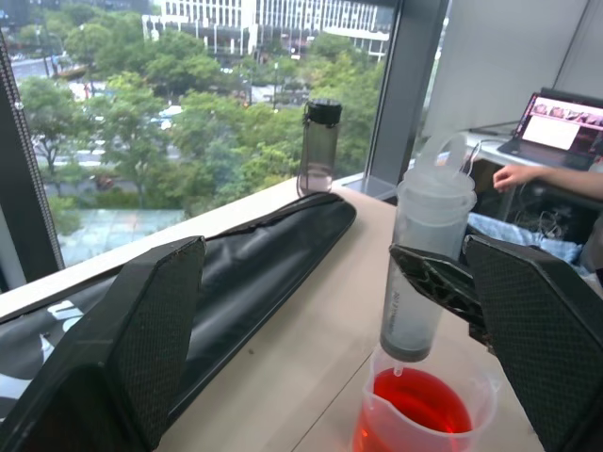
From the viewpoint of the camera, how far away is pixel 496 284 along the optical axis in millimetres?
89

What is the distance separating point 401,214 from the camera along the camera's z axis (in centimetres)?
22.8

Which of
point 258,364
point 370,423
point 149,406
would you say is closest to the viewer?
point 149,406

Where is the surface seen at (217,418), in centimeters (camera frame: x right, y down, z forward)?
(-7.6, 16.1, 31.2)

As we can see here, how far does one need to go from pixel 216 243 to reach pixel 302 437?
0.240m

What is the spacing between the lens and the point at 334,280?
1.610ft

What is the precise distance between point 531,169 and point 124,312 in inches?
43.15

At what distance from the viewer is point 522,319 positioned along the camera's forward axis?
78 mm

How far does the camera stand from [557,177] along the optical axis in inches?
36.93

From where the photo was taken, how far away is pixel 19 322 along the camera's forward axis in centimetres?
30.8

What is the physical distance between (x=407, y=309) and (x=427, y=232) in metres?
0.055

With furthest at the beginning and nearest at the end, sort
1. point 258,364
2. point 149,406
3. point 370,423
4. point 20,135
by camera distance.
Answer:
point 20,135 > point 258,364 > point 370,423 > point 149,406

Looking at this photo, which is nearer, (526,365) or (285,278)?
(526,365)

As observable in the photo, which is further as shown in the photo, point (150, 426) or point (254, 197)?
point (254, 197)

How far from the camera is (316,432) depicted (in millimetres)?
309

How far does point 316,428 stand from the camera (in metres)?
0.313

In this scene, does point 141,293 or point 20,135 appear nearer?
point 141,293

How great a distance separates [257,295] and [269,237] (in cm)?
10.1

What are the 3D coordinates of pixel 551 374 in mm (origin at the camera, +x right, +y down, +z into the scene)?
(46, 27, 69)

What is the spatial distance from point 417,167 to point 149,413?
0.678 ft

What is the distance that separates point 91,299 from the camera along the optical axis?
1.142 feet

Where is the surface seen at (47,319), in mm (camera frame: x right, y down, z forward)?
(-226, 79, 318)
